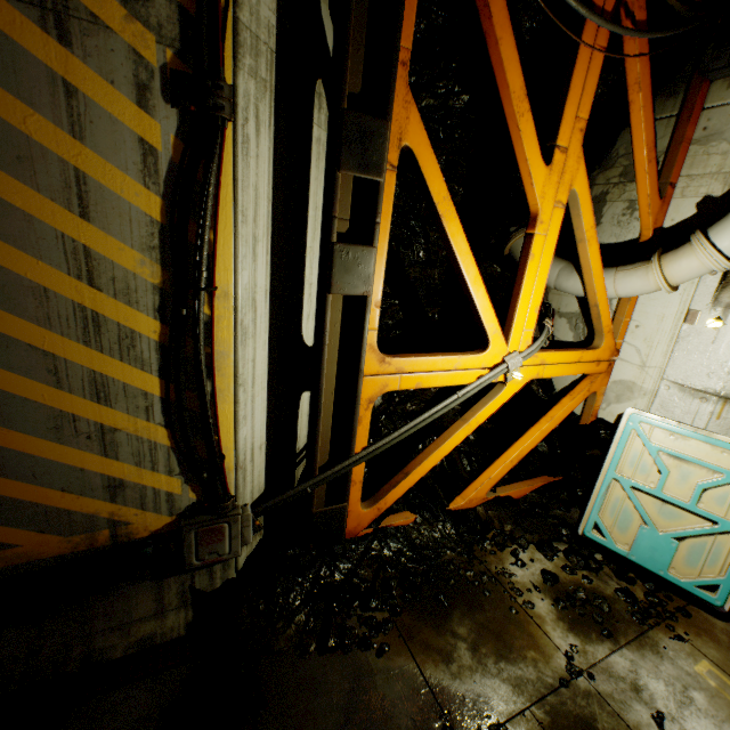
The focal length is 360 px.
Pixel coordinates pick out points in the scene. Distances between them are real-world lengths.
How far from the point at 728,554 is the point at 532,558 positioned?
2155 mm

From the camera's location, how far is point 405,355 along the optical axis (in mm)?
4238

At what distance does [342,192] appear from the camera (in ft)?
11.0

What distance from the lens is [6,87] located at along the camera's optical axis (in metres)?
2.18

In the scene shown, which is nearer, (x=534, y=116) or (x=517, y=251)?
(x=534, y=116)

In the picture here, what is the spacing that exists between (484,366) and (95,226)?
4.18 meters

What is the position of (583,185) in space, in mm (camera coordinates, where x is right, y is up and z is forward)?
(2658, 2186, 4441)

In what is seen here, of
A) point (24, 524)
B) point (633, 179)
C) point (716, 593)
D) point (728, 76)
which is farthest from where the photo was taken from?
point (633, 179)

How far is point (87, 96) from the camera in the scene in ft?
7.68

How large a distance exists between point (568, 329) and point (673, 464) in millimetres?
2835

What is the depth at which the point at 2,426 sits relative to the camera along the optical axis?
2.71 m

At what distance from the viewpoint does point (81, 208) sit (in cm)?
250

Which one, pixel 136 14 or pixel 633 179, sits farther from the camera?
pixel 633 179

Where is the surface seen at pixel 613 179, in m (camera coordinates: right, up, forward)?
(4.04, 3.02, 5.95)

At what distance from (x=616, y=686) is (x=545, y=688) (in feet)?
2.42

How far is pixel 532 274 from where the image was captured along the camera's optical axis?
4.56 metres

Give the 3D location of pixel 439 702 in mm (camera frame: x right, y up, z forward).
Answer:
(668, -3016, 3266)

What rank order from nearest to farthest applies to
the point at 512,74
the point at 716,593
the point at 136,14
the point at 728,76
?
1. the point at 136,14
2. the point at 512,74
3. the point at 716,593
4. the point at 728,76

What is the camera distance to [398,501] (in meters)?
5.33

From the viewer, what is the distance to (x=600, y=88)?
4.66 metres

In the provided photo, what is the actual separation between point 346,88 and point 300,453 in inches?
161

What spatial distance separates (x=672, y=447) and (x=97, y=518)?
6527mm

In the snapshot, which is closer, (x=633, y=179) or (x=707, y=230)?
(x=707, y=230)
